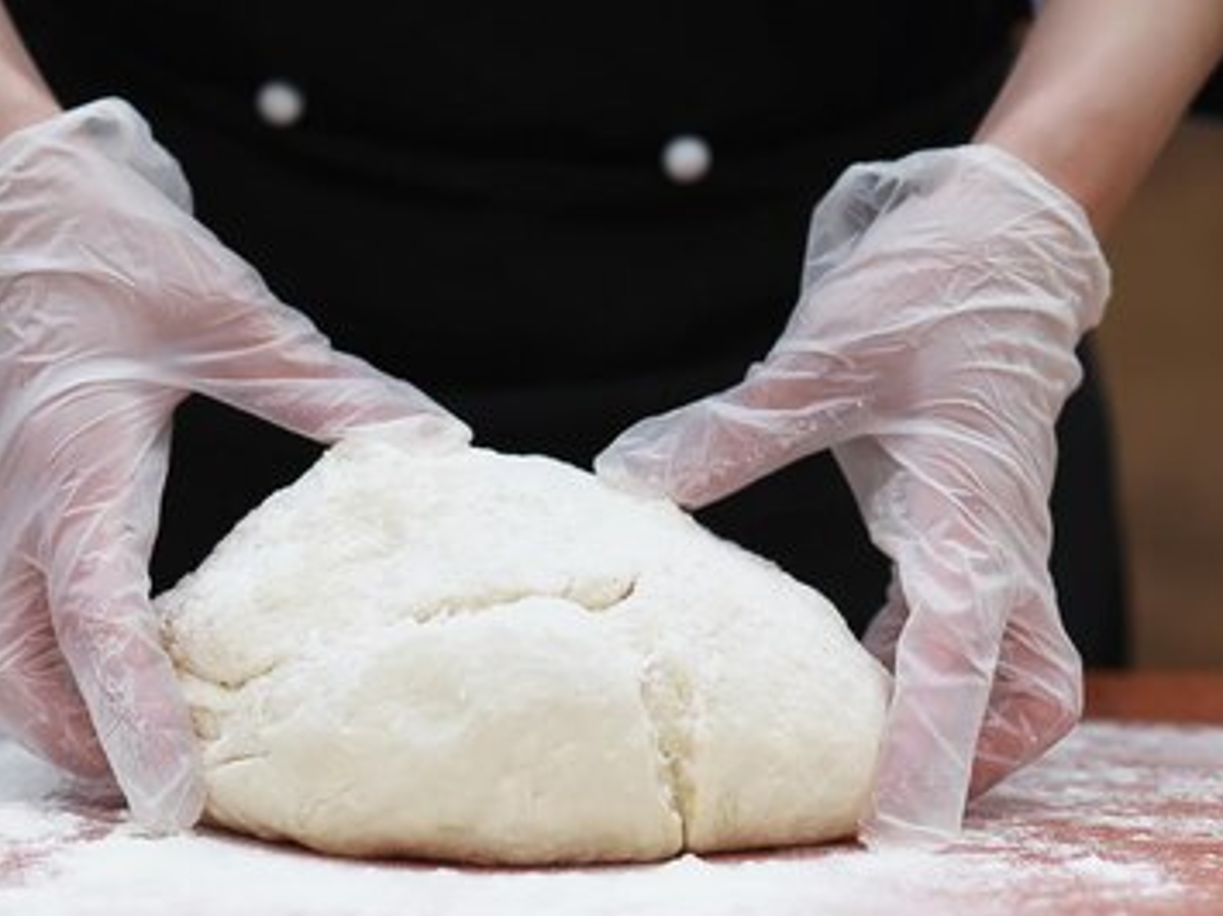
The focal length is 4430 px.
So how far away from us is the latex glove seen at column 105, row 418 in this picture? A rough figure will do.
116 centimeters
